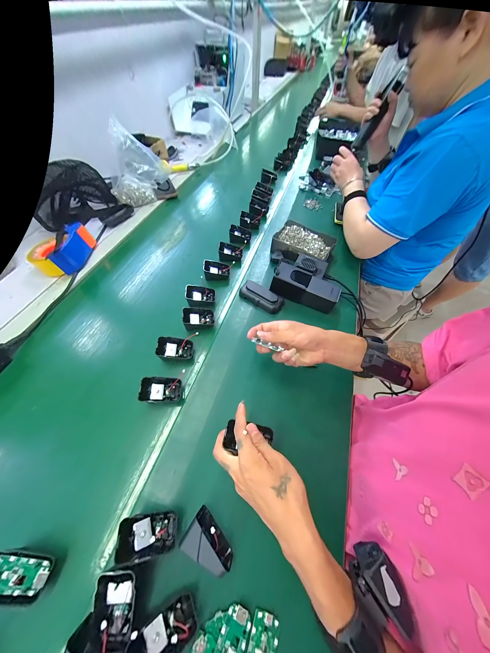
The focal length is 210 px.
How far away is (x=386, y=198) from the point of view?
0.51 metres

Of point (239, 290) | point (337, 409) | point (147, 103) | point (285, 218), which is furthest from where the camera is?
point (147, 103)

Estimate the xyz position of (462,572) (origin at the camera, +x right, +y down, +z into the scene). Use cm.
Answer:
(16.1, 18.2, 15.6)

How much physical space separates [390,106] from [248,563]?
104.4 cm

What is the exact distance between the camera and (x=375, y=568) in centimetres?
21.1

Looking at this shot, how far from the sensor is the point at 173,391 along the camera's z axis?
39.1 centimetres

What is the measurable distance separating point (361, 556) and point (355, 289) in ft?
1.62

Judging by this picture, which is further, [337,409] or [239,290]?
[239,290]

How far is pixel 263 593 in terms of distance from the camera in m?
0.27

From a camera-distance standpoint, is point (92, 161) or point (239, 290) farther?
point (92, 161)

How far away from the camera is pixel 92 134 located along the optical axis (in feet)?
3.90

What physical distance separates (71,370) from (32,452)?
7.90 inches

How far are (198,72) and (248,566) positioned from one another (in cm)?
186.0

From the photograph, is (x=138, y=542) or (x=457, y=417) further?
(x=138, y=542)

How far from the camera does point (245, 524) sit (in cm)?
30.8

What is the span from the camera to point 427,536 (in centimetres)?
18.5

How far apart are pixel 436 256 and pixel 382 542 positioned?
2.226ft

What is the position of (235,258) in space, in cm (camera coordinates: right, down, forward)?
(-2.7, -18.8, 58.5)

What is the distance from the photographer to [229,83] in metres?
1.15

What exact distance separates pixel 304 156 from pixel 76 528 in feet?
5.06

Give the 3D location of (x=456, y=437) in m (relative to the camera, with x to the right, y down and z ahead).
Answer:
(0.196, 0.104, 0.196)

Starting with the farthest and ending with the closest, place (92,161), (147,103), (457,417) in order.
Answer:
(92,161) → (147,103) → (457,417)

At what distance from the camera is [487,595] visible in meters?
0.14
